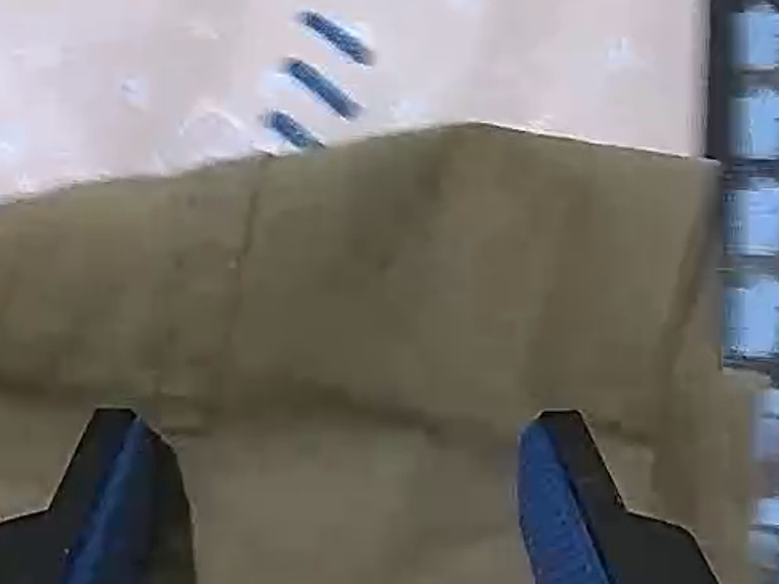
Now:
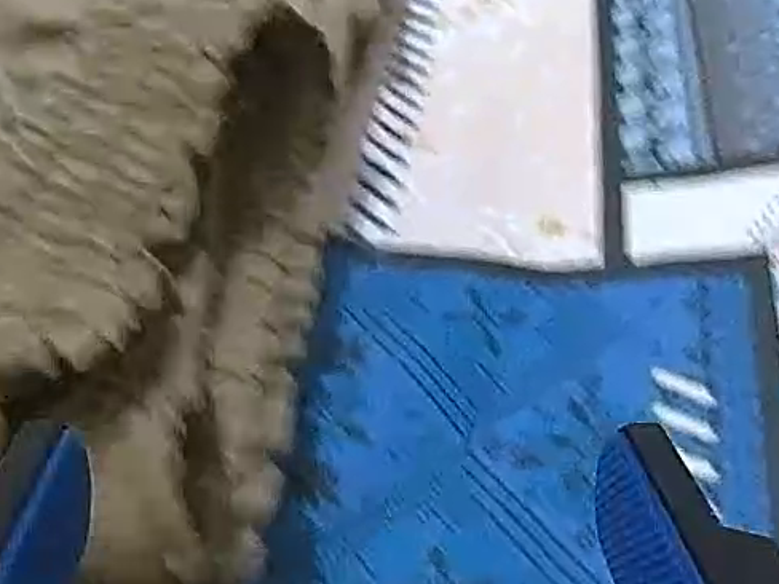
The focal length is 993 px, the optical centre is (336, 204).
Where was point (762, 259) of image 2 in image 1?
out of view
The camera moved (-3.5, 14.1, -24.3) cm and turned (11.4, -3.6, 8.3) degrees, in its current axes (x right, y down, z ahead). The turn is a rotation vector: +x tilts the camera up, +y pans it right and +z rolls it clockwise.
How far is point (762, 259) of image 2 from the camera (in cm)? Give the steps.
Same point in image 1: out of view, so can't triangulate
Depth by eye ≈ 23.5 cm
